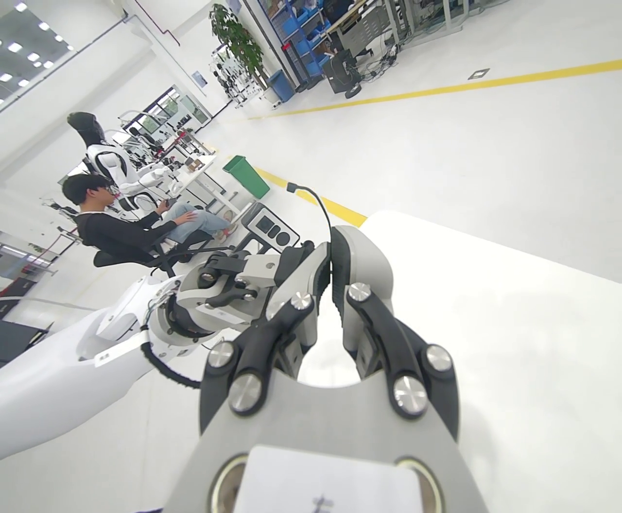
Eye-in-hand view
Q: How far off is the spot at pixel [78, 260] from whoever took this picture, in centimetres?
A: 381.0 cm.
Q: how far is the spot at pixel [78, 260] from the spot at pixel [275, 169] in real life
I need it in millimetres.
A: 4031 mm.
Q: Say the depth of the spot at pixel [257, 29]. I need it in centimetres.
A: 413.8 cm.
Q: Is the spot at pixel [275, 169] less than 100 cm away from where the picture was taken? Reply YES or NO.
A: NO.
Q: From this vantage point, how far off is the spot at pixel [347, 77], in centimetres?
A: 310.8 cm.
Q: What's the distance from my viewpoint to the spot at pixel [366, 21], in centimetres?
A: 318.4 cm.
